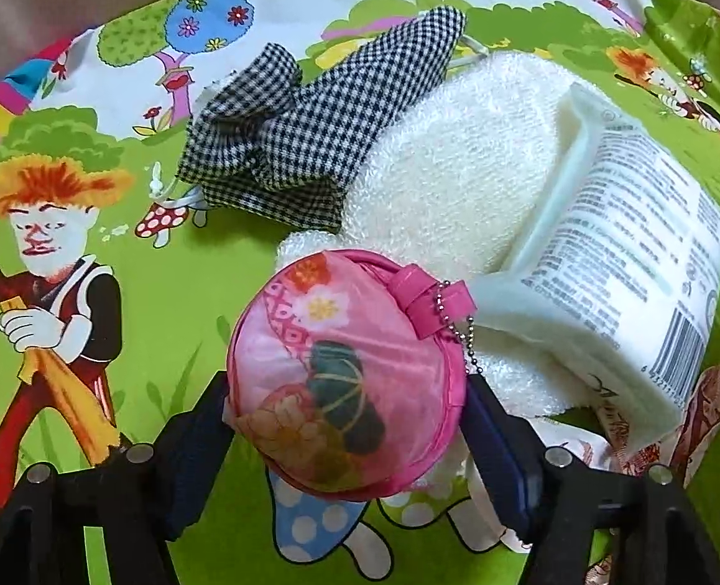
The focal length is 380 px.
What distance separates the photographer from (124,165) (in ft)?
0.797

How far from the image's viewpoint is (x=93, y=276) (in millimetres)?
190

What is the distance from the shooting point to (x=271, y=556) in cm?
12.3

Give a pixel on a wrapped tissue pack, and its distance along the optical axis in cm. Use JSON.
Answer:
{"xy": [622, 270], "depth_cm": 9.7}

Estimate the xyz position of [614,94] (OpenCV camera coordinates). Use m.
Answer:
(0.239, -0.179, 0.263)

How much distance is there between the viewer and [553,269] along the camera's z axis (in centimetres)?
10.2

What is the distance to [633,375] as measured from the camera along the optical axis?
94 mm

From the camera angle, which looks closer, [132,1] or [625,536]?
[625,536]

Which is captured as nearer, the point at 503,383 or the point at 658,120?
the point at 503,383

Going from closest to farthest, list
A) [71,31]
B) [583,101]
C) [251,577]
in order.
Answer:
[251,577] → [583,101] → [71,31]

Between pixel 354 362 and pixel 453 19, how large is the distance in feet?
0.490

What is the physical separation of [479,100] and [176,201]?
0.607ft

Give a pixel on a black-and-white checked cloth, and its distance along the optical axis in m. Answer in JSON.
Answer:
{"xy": [318, 139], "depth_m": 0.132}

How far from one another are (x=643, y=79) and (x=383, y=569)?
1.582 feet

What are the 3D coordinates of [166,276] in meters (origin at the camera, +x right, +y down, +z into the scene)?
(-0.105, -0.008, 0.190)

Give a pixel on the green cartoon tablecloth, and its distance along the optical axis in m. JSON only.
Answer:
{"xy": [168, 282], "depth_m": 0.188}

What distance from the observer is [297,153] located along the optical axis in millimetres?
134

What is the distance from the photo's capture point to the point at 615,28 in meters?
0.337

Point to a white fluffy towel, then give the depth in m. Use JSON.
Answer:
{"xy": [454, 170], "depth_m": 0.130}

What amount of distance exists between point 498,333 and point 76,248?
24.2 centimetres

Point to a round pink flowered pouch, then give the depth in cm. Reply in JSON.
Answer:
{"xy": [349, 375], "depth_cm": 9.9}

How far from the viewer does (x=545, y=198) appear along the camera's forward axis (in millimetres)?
129
